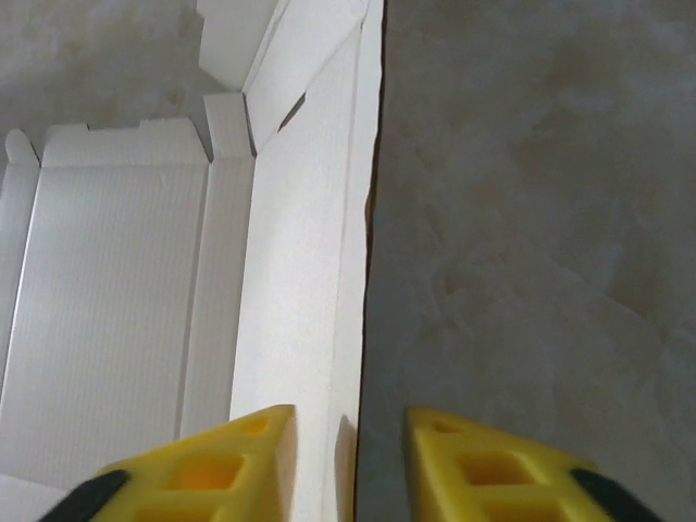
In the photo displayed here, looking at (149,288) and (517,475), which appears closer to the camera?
(517,475)

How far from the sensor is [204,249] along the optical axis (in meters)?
0.260

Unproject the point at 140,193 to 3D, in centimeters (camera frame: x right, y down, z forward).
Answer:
(-13.8, -4.8, 28.2)

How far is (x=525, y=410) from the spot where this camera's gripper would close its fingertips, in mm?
137

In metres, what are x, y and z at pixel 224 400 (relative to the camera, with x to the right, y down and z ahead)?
(-0.068, 0.074, 0.233)

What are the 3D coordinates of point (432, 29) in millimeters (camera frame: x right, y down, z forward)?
(52, -146, 262)

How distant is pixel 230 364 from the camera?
0.238 meters

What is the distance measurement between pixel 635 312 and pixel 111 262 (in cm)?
29.7

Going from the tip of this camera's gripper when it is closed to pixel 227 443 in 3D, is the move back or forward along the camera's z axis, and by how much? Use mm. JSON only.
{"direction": "back", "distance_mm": 20}

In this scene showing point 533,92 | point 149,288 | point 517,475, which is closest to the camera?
point 517,475

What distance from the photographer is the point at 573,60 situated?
0.774ft

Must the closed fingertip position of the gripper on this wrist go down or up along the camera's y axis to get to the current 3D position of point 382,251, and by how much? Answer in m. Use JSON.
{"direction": "up", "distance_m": 0.043}

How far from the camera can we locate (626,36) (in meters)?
0.232

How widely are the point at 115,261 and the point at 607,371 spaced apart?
28.4cm

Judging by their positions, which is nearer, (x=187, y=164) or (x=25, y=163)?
(x=187, y=164)

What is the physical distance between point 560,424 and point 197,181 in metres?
0.245

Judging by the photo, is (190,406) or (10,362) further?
(10,362)

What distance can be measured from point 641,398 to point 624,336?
28 millimetres

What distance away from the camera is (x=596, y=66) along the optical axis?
23.2 centimetres

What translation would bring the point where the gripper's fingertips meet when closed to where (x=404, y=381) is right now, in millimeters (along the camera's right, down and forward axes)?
(27, 23, 121)

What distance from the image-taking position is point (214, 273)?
25.4 cm

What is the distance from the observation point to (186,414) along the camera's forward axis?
0.774ft

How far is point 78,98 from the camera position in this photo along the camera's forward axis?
1.045 feet

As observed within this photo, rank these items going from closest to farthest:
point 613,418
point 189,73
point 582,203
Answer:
point 613,418 → point 582,203 → point 189,73

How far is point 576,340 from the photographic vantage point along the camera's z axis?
0.659ft

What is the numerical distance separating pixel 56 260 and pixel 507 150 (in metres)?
0.294

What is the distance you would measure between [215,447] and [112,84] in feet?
1.084
